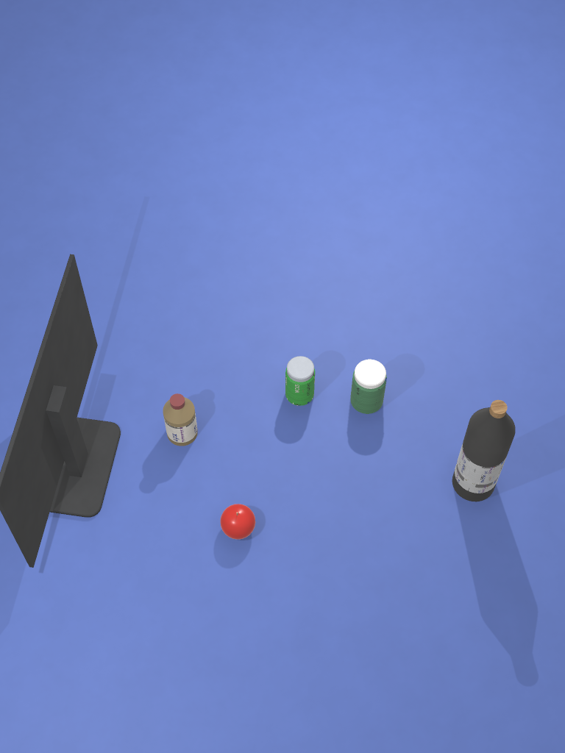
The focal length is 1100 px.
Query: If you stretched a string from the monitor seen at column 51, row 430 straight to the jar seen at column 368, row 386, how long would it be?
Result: 2.1ft.
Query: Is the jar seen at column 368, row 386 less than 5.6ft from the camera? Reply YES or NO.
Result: NO.
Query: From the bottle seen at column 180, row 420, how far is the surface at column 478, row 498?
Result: 2.1ft.
